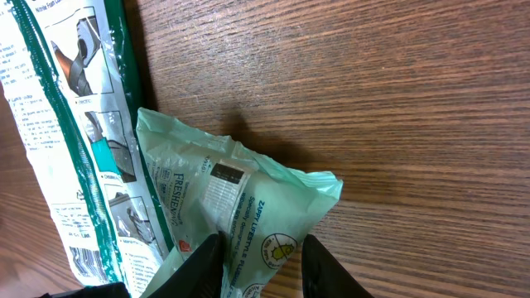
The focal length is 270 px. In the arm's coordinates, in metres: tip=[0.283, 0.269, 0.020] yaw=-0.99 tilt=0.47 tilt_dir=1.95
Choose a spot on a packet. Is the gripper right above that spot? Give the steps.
Packet: at (230, 193)
Where the gripper would land: (261, 246)
Gap right in the image ≈ -0.008 m
Gap up in the image ≈ 0.022 m
Image right, in the arm's axes = (cos(yaw), sin(yaw)) = (cos(-0.99), sin(-0.99)) = (0.549, -0.836)
Image up, in the arm's axes = (-sin(yaw), cos(yaw)) = (0.836, 0.549)
Move = gap right * image right + gap up * image up = -0.008 * (0.549, -0.836) + 0.022 * (0.836, 0.549) = (0.014, 0.019) m
New position = tip + move = (0.283, 0.269) + (0.014, 0.019) = (0.297, 0.288) m
Distance to move = sqrt(0.014^2 + 0.019^2) = 0.024 m
Lined up (within 0.02 m)? 0.024 >= 0.02, so no
